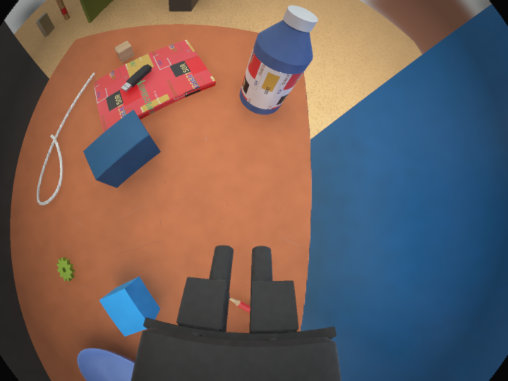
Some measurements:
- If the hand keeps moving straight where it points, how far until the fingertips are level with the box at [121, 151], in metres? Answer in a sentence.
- Counting only the direction the gripper points, the box at [121, 151] is ahead of the jaw tips by 0.063m.
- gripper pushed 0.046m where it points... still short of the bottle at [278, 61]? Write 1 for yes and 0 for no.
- 1
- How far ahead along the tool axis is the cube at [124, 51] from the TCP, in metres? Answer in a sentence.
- The gripper's remaining advance to be level with the cube at [124, 51] is 0.203m.
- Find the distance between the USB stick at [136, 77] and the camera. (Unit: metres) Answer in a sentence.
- The camera sees the USB stick at [136, 77] at a depth of 0.195m.
